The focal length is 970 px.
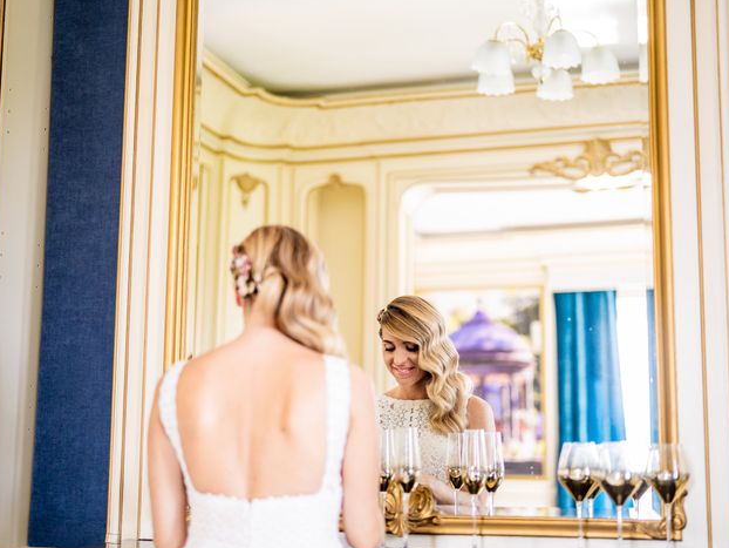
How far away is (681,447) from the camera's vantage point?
239 centimetres

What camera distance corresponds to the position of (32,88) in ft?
10.4

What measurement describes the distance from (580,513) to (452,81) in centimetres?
139

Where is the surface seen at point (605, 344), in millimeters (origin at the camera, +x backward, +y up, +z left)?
(-2674, -195, -666)

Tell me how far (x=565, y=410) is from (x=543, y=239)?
0.50 metres

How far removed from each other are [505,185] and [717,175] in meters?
0.62

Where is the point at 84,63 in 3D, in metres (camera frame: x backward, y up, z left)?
(-3.19, 0.69, 0.92)

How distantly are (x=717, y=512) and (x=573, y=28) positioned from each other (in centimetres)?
145

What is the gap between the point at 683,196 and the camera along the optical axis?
265cm

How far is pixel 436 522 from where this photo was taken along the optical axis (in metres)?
2.66

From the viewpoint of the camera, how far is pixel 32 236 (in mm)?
3121

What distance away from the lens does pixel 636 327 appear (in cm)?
265

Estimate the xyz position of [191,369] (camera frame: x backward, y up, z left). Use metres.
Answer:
(-2.06, -0.20, 0.37)

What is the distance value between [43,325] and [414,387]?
47.5 inches

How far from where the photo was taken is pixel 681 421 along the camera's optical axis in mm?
2564

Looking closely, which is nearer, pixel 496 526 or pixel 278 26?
pixel 496 526

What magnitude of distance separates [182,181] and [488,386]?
113cm

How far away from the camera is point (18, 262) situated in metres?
3.10

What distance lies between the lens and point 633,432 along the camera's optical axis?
2599 mm

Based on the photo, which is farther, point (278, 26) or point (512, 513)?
point (278, 26)
